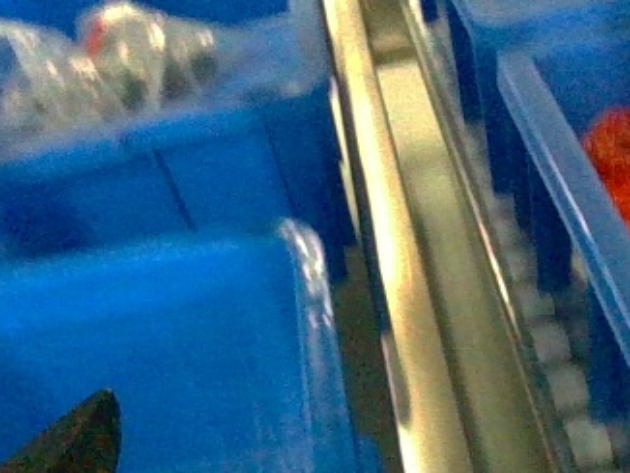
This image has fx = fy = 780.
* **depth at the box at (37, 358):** 39.2 cm
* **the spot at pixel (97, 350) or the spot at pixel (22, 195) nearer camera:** the spot at pixel (97, 350)
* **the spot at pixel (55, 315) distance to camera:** 37.2 cm
